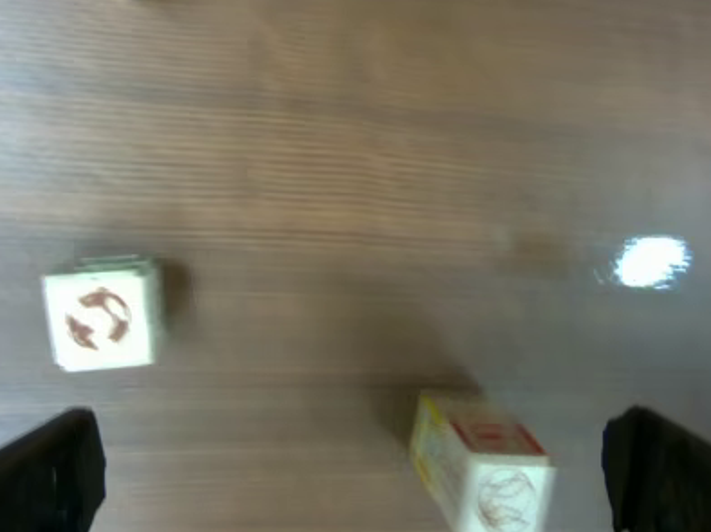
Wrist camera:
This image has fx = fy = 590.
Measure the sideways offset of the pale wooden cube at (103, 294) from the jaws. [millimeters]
82 left
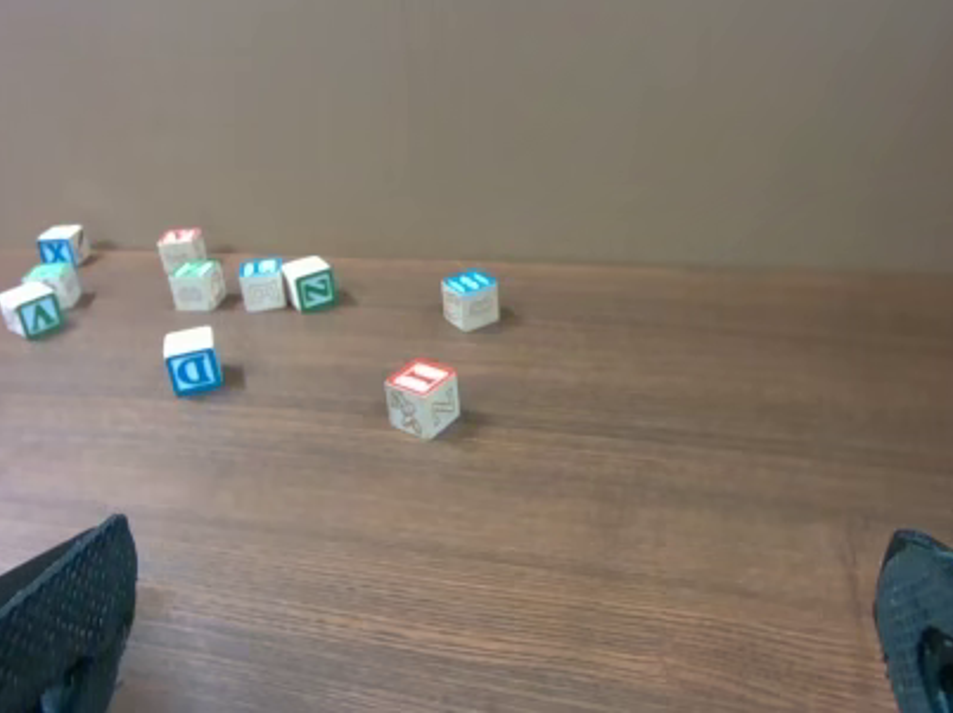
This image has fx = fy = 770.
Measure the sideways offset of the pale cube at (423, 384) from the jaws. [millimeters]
48 left
